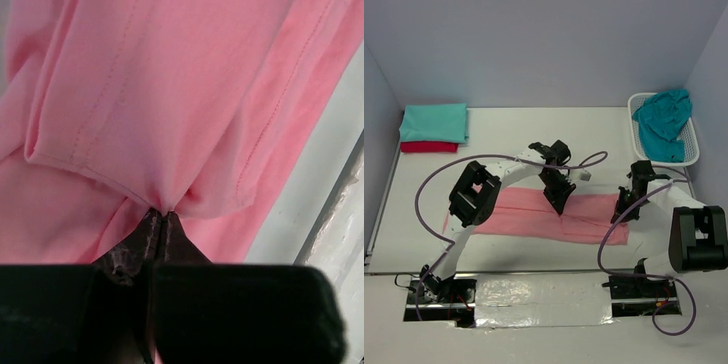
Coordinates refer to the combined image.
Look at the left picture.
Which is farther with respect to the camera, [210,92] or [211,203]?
[211,203]

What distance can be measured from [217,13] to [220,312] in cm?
11.9

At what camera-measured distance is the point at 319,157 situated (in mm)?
237

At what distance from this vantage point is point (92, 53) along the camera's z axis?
0.104 m

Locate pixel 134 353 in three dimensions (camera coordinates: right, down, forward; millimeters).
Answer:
(-12, 42, 72)

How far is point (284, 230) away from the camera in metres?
0.257

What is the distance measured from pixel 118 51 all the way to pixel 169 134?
3.7 cm

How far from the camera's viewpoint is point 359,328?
1.828 ft

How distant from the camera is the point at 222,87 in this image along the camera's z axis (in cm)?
13.0

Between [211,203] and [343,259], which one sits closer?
[211,203]

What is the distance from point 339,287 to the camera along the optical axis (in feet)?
1.266

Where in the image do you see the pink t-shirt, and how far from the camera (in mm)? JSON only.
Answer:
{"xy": [160, 113], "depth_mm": 120}

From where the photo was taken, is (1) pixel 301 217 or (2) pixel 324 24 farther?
(1) pixel 301 217

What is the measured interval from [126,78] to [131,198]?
0.052 metres

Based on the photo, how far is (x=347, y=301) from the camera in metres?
0.440

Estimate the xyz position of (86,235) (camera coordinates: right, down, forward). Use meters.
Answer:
(-0.046, 0.026, 0.140)

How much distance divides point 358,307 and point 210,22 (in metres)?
0.534

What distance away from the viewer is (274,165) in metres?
0.195
